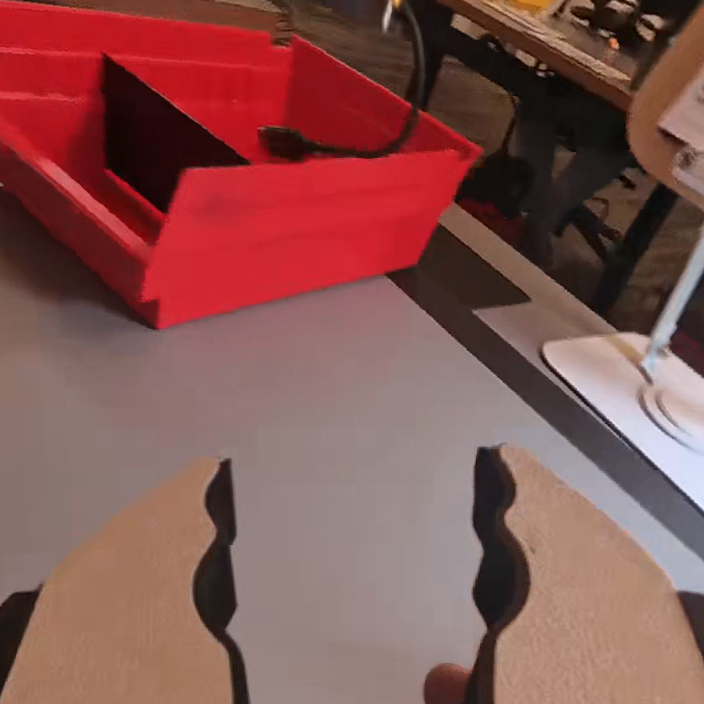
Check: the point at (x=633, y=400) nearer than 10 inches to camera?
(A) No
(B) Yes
A
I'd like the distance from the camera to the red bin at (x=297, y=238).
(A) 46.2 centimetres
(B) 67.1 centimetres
A
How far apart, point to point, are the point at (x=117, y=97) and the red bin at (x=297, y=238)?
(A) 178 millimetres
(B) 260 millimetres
A
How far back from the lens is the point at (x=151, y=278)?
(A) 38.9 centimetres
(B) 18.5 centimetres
A
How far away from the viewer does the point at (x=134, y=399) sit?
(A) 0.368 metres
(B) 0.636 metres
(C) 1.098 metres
A
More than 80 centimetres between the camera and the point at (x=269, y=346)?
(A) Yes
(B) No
B
